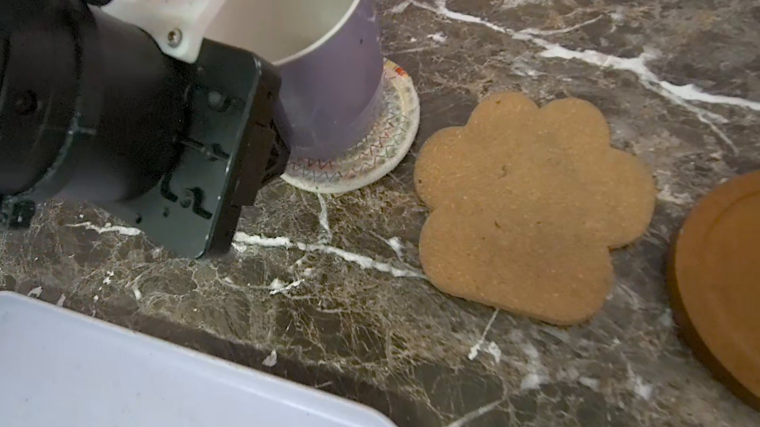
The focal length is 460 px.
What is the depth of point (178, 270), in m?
0.287
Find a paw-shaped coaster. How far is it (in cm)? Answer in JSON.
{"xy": [540, 198], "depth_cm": 23.8}
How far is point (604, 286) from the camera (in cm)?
21.2
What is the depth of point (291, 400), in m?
0.229
